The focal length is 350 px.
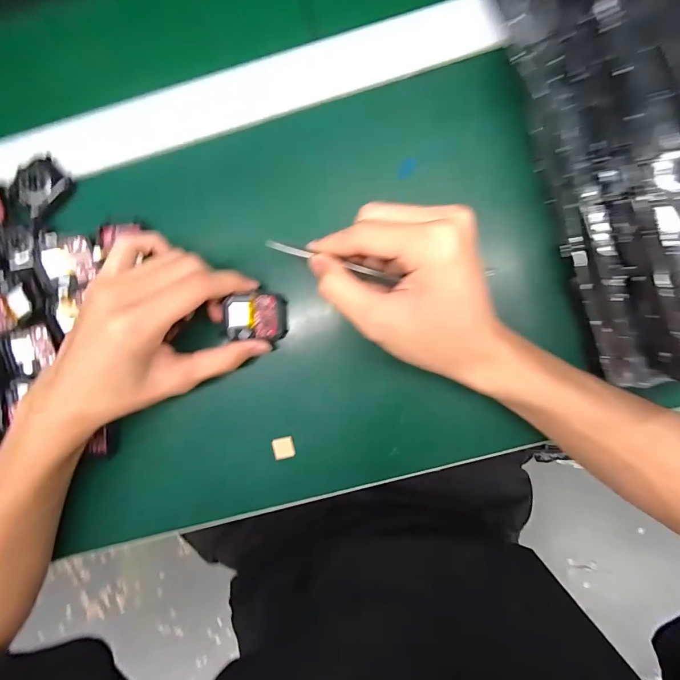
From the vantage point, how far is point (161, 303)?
207 millimetres

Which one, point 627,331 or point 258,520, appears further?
point 258,520

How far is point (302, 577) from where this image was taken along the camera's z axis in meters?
0.40

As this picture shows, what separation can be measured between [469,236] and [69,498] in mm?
357

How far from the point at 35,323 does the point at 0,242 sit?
0.224 ft

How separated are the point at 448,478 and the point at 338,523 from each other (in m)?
0.16

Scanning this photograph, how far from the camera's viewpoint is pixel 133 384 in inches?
8.89

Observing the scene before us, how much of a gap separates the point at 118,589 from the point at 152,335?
1.34m

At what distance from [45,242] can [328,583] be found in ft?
1.35

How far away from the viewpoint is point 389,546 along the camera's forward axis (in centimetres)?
33.3

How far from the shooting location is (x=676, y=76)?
16.7 cm

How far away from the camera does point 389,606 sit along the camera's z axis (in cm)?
31.1

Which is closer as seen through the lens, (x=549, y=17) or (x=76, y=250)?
(x=549, y=17)

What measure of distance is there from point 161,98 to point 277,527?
476 mm

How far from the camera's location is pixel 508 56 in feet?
0.81

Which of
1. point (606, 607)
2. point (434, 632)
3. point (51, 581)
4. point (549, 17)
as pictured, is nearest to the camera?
point (549, 17)

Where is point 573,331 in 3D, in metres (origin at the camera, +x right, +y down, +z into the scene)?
(0.181, -0.006, 0.271)

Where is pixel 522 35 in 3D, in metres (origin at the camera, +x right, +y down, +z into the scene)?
(0.120, -0.199, 0.229)

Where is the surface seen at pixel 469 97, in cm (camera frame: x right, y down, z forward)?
(10.2, -19.1, 27.6)

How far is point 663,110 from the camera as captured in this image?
177 mm

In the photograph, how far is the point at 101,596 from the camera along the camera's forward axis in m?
1.11

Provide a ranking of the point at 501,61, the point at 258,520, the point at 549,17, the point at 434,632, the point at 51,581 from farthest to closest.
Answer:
the point at 51,581 > the point at 258,520 > the point at 434,632 > the point at 501,61 > the point at 549,17

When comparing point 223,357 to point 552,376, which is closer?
point 552,376
